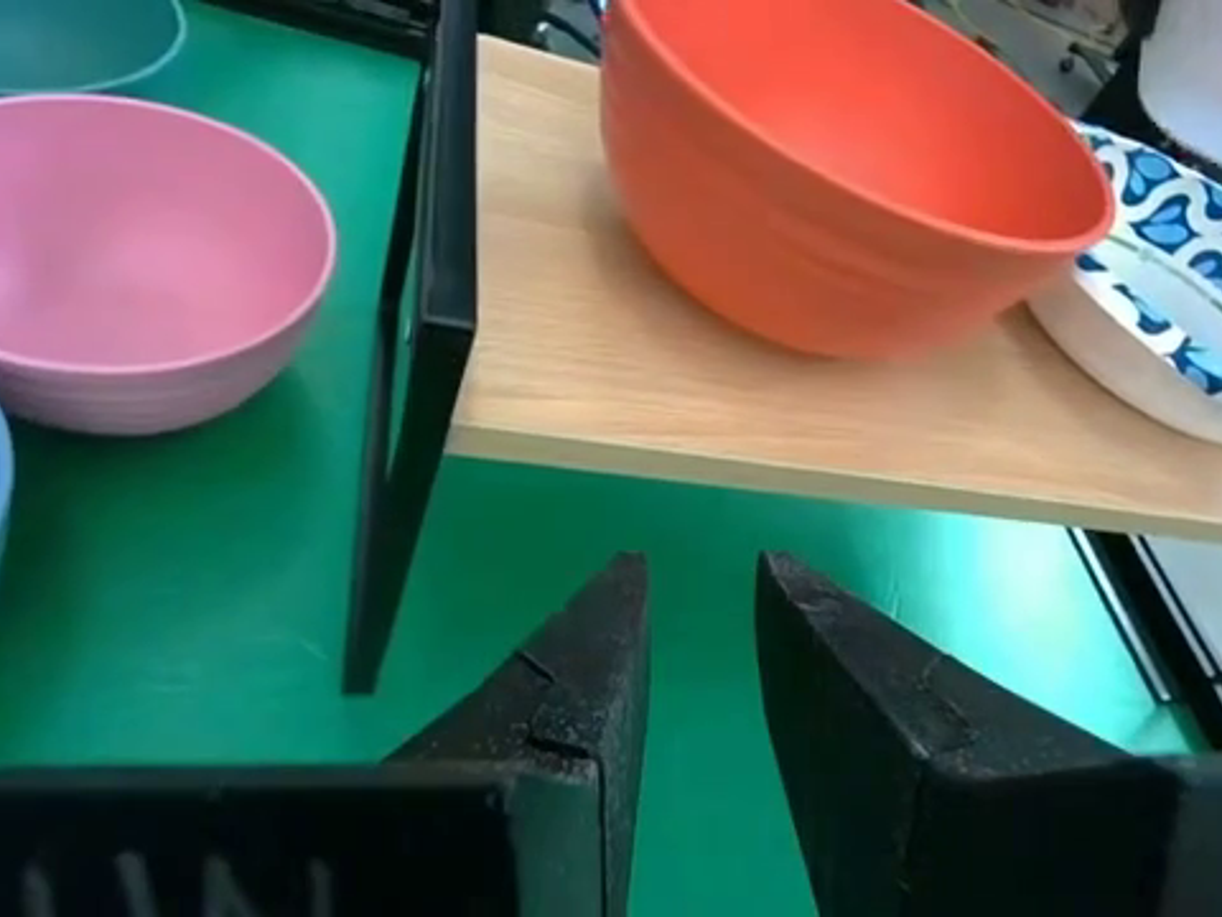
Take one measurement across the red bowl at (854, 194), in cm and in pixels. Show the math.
Physical size ≈ 13.7 cm
Opposite edges: (614, 179), (1103, 179)
Size in pixels = 1103 − 614 = 489 px
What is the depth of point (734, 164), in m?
0.182
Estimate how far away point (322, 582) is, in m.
0.312
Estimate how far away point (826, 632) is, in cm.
8.3
